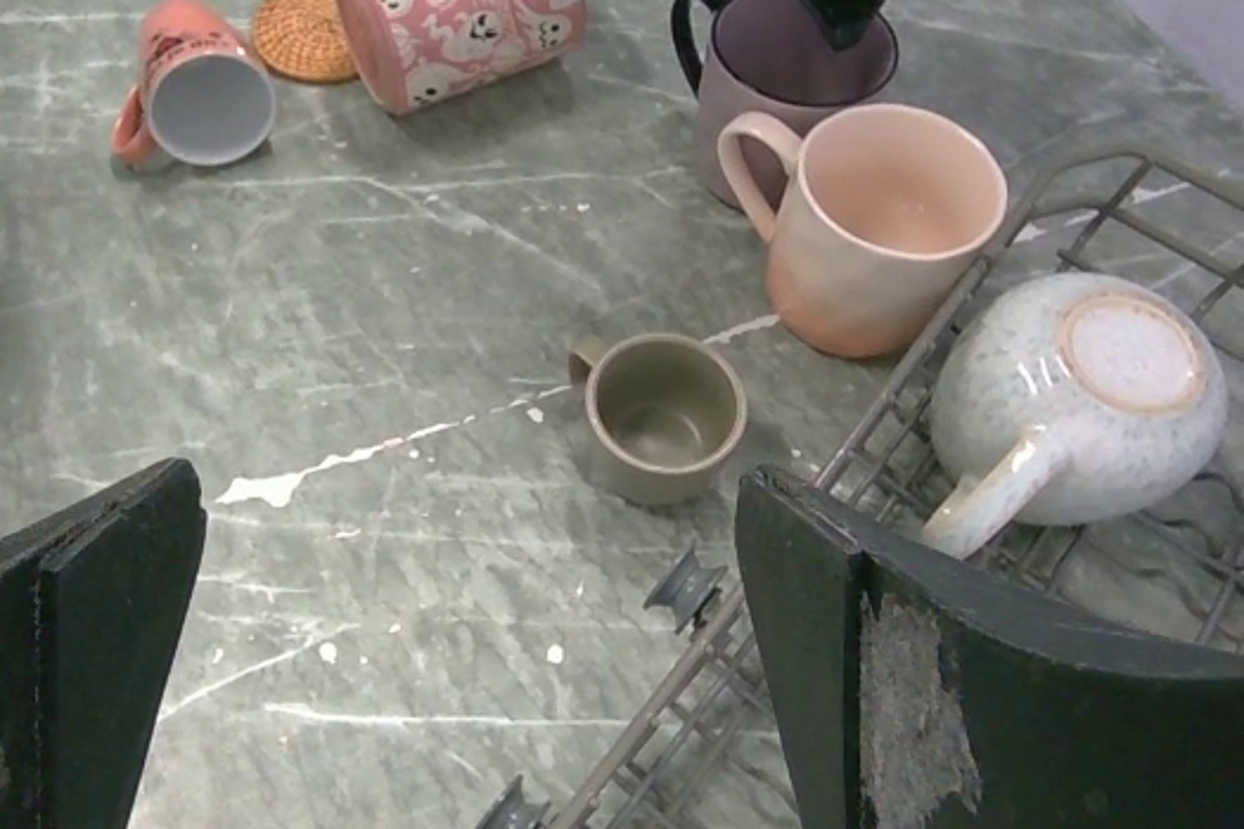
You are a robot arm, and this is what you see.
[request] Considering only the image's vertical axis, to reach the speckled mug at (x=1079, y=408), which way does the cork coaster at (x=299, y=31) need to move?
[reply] Down.
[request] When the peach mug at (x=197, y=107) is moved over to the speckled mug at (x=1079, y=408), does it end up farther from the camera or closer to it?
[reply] Closer.
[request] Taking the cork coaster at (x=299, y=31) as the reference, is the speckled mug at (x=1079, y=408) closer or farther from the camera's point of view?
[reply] Closer.
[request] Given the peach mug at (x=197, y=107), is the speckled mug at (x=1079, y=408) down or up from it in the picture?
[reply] Down.
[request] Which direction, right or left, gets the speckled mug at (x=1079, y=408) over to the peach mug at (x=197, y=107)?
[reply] Left.
